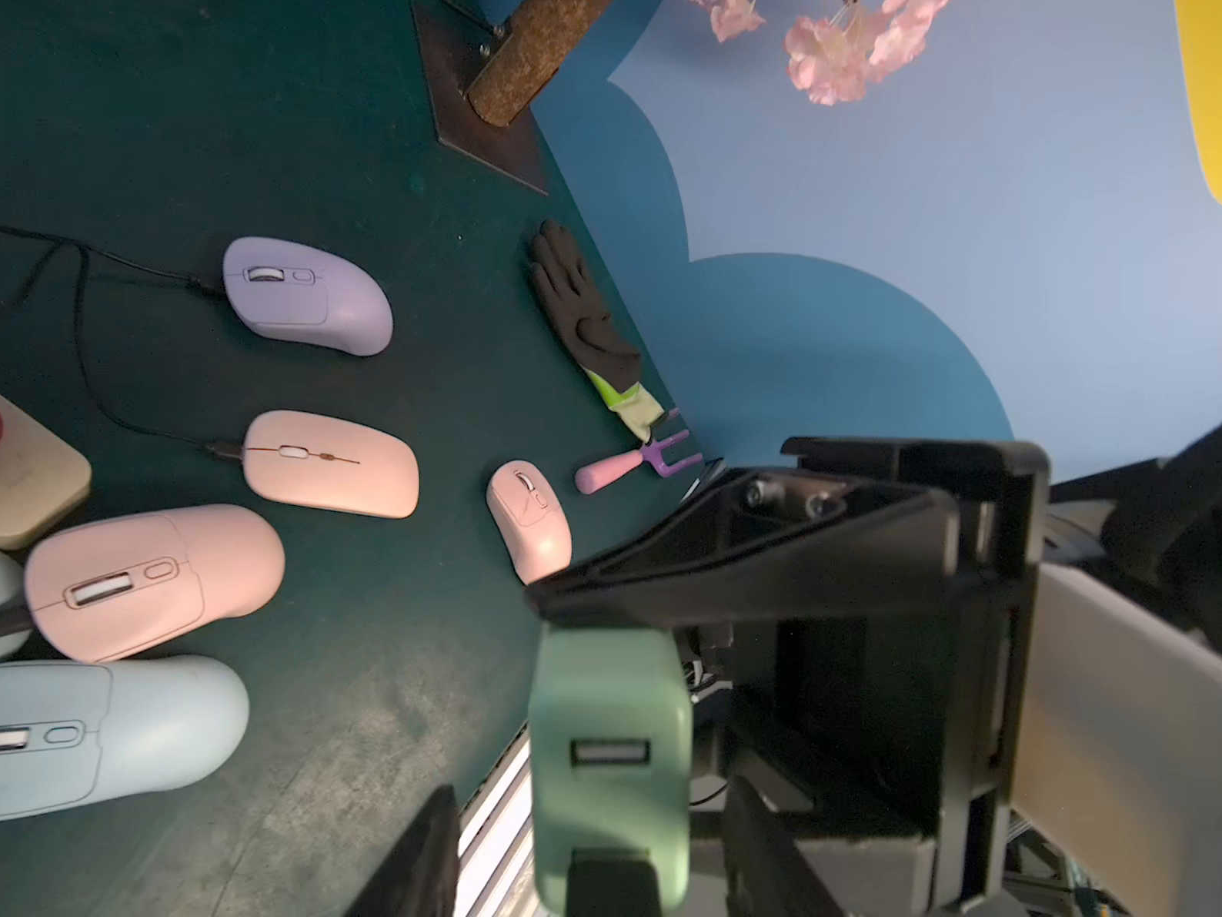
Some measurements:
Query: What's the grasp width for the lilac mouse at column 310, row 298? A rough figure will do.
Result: Looks like 59 mm.
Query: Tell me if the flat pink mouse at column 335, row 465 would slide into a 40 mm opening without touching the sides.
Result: no
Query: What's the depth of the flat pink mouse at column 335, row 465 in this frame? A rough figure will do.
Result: Approximately 326 mm.
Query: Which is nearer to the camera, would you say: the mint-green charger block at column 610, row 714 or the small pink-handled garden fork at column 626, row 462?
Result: Closer: the mint-green charger block
